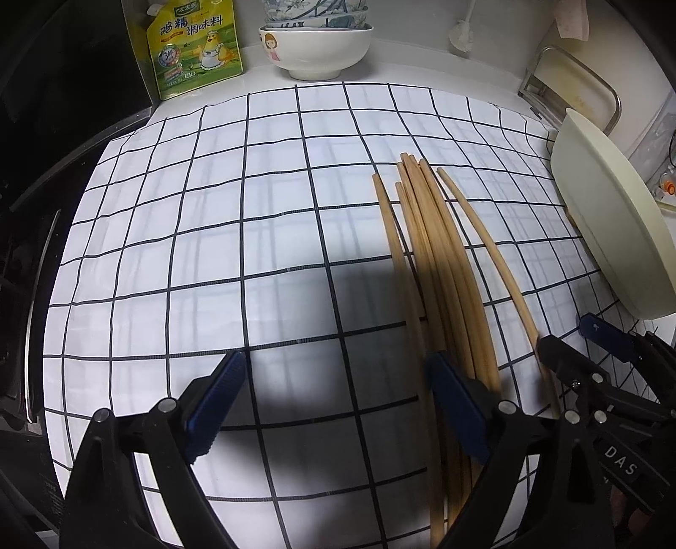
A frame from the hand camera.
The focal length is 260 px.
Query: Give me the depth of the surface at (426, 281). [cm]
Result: 13.7
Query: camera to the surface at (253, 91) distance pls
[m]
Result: 0.233
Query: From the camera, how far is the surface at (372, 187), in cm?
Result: 16.5
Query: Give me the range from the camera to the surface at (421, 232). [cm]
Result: 14.9
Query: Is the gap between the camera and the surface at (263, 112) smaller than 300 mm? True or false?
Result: True.
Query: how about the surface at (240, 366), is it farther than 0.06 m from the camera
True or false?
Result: True.
